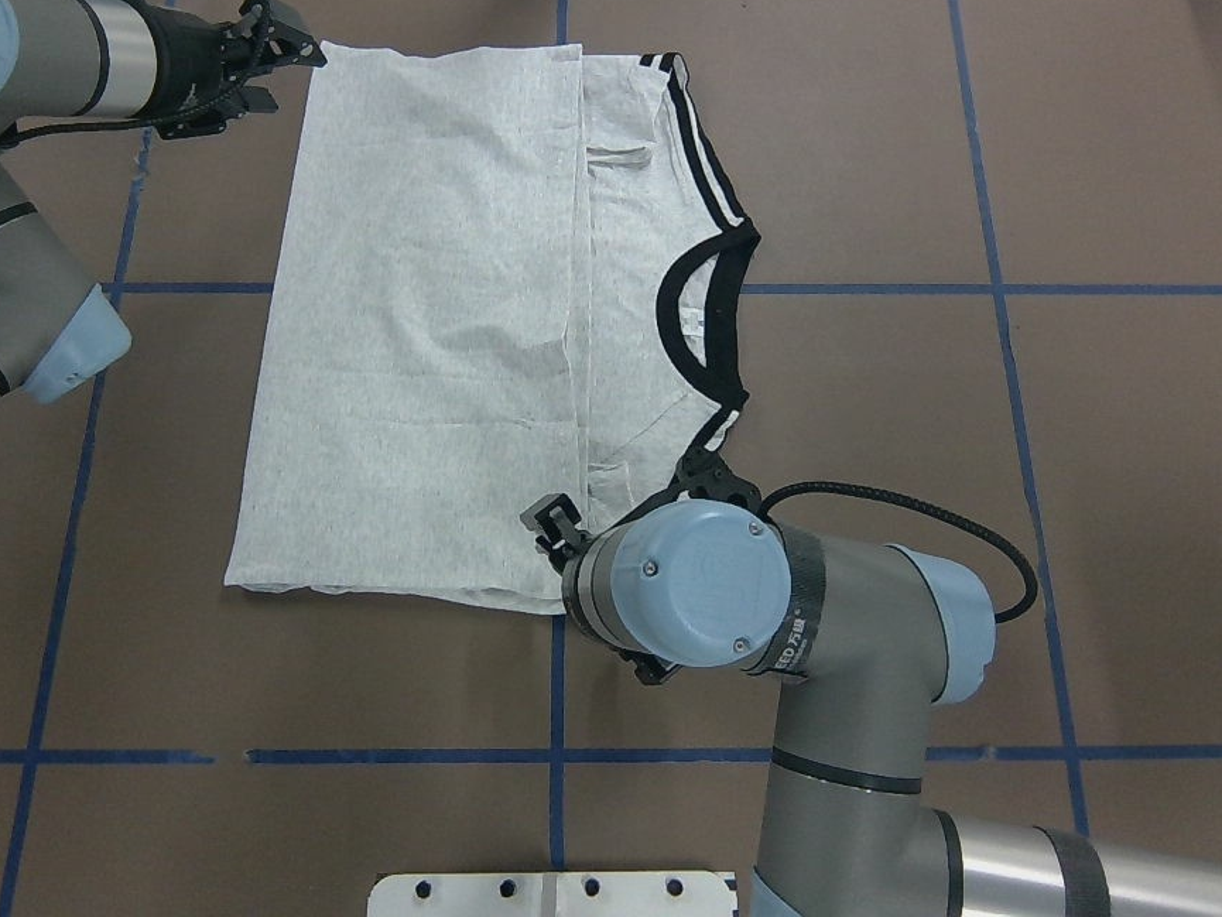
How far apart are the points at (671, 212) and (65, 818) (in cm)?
70.2
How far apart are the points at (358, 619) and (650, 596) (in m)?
0.411
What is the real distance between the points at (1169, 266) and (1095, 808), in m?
0.489
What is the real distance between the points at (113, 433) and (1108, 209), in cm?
92.7
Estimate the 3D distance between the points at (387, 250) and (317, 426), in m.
0.175
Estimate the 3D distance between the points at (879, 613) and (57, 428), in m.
0.707
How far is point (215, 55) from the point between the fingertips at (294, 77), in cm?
13.9
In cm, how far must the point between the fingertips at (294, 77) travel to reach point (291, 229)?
15.3
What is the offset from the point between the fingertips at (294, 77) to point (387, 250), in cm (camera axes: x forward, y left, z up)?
9.0, -5.9, -12.8
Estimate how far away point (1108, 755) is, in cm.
76.1
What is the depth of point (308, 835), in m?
0.734
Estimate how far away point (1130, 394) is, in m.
0.863
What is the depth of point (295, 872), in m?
0.728
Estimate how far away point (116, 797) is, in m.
0.741
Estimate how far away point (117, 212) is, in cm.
92.6
